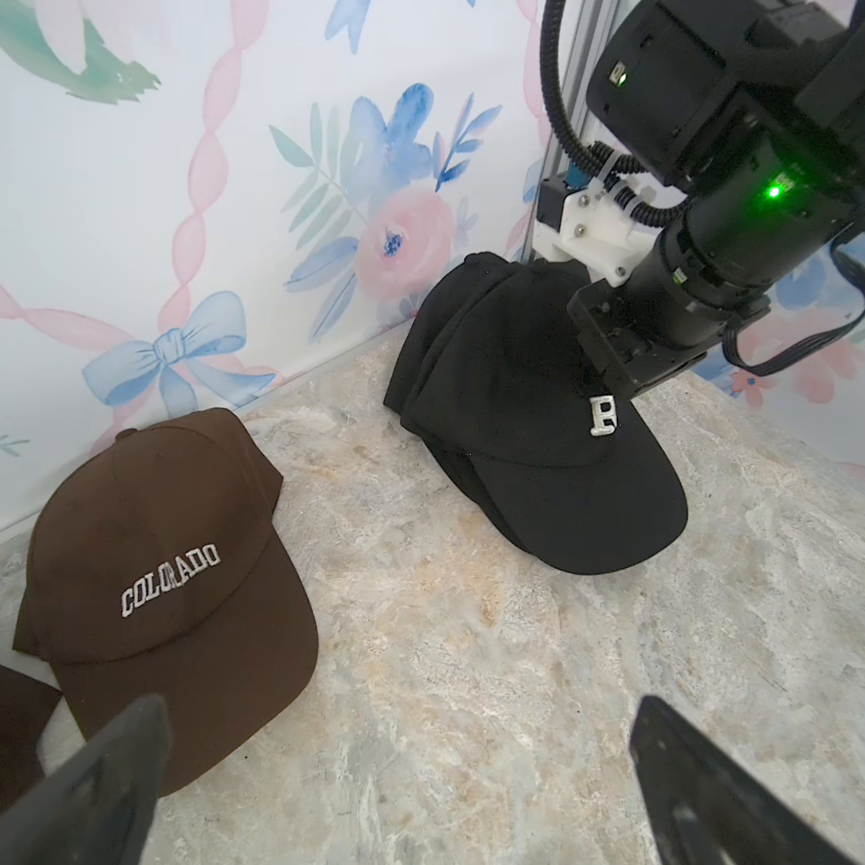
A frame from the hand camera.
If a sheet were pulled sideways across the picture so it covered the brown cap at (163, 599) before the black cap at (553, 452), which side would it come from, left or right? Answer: left
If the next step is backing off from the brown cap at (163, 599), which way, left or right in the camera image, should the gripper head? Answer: right
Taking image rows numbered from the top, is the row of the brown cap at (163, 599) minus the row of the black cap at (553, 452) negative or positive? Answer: positive
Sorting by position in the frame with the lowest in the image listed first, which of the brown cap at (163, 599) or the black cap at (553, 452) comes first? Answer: the brown cap
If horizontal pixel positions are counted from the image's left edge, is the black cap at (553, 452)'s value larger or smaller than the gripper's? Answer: larger
